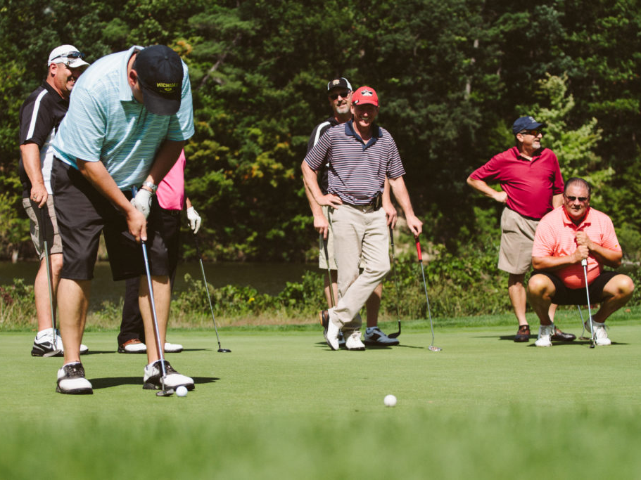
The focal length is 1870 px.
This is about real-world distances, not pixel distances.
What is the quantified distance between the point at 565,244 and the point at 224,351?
2.89 meters

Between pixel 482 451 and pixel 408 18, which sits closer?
pixel 482 451

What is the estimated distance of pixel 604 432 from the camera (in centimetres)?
623

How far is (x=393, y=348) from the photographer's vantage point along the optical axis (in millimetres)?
14847

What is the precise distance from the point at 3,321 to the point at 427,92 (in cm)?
5614

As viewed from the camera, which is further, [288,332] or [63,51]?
[288,332]

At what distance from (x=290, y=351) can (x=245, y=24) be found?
65.4 metres

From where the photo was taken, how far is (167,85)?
865cm

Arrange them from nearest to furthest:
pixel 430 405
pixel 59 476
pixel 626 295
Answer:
pixel 59 476
pixel 430 405
pixel 626 295

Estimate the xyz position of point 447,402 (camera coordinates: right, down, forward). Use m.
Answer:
(0.55, 0.70, 8.07)

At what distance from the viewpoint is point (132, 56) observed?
9.00 m

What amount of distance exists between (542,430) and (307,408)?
5.38ft

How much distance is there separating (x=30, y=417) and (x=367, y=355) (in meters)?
6.26

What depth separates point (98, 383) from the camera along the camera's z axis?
9932mm

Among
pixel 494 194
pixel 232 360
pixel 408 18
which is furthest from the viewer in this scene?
pixel 408 18

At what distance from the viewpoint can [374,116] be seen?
15354 millimetres

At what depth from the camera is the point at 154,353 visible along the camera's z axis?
9519 mm

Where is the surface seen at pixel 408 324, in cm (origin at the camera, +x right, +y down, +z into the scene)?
(102, 97, 2161)

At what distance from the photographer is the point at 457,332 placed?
64.3 feet

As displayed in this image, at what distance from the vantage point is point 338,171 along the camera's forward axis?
15.1m

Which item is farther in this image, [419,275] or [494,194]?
[419,275]

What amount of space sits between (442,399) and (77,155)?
7.17ft

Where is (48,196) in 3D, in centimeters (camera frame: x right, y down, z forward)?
(-209, -33, 1434)
